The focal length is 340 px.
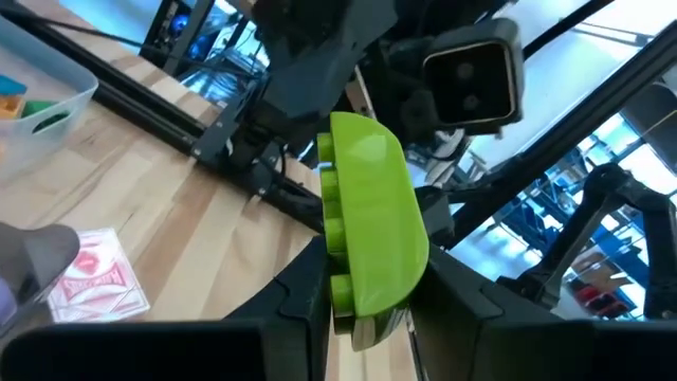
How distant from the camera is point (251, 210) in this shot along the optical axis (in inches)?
20.13

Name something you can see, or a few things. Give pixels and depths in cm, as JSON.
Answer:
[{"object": "lime-green studded block", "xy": [369, 212], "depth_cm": 8.7}]

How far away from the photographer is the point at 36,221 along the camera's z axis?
0.306 m

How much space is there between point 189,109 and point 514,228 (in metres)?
4.818

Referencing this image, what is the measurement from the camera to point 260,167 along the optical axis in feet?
1.763

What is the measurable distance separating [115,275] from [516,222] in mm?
5074

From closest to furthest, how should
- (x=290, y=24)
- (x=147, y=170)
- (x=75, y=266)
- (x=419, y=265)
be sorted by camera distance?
(x=419, y=265), (x=290, y=24), (x=75, y=266), (x=147, y=170)

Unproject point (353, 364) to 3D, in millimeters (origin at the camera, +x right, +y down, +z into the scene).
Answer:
(16, 214, 427)

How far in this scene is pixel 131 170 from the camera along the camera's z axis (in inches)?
16.40

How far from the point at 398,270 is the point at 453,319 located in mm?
17

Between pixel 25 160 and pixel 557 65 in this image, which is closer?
pixel 25 160

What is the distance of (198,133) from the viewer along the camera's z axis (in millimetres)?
533

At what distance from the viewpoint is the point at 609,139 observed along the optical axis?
454.0 cm

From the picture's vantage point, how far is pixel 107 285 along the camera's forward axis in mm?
288

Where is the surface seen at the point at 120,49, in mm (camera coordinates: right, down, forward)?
(-381, -250, 585)

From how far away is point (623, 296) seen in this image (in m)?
4.403

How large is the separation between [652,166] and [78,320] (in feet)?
19.426

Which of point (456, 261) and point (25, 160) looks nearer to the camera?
point (456, 261)
